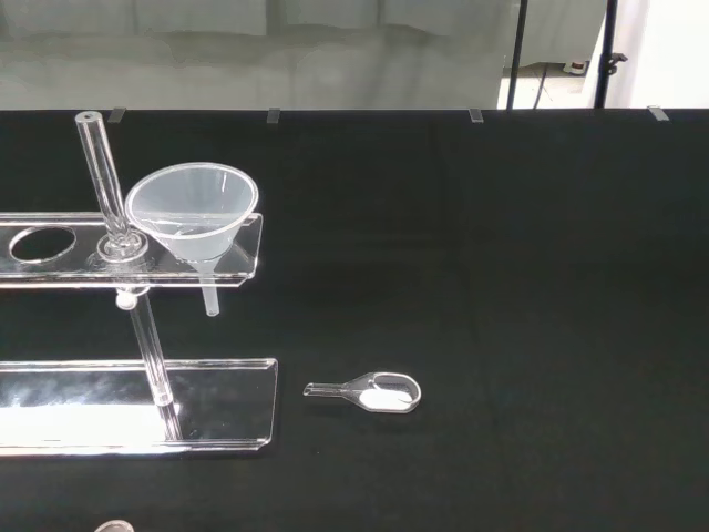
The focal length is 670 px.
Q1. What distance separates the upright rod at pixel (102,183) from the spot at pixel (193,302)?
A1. About 27.5 cm, straight-line.

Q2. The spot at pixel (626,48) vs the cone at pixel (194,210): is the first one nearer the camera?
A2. no

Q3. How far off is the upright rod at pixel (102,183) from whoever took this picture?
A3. Maybe 46.2 cm.

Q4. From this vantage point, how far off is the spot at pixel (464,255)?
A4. It's roughly 78.8 cm from the lens.

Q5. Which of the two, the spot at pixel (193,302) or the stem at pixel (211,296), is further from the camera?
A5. The spot at pixel (193,302) is further.

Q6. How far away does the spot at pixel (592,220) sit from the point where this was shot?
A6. Close to 84.6 cm.

